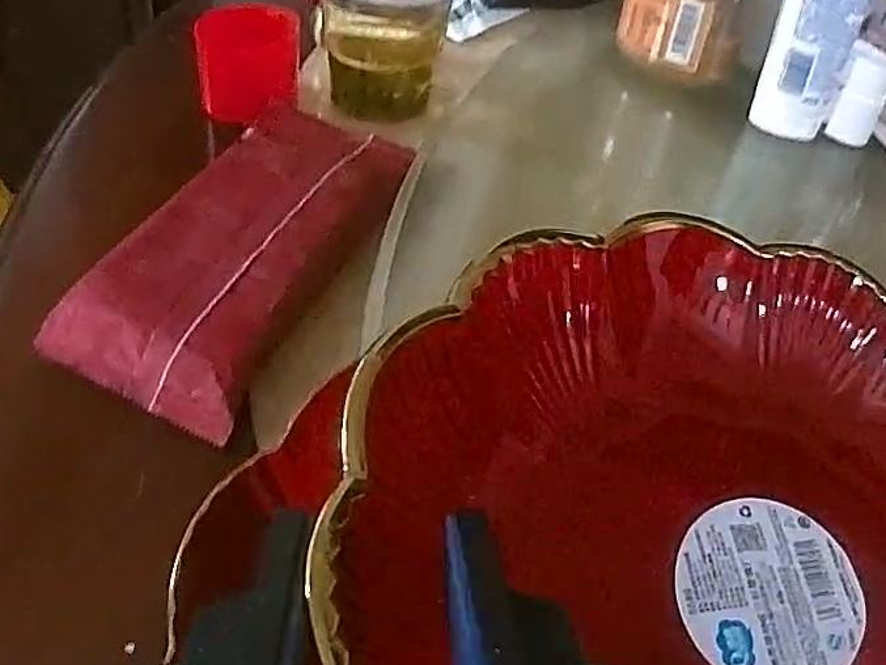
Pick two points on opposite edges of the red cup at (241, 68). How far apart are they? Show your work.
Real size ≈ 5.2 cm
Edges: (195, 68), (299, 68)
Size in the image = 299 - 195 = 104 px
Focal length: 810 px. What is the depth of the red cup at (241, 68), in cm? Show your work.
Distance = focal length · real size / size in the image = 810 · 5.2 / 104 = 40.5 cm
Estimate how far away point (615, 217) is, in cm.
35.4
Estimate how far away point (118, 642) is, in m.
0.216
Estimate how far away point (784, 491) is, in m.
0.151
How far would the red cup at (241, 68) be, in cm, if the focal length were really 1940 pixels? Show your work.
Distance = focal length · real size / size in the image = 1940 · 5.2 / 104 = 97.0 cm
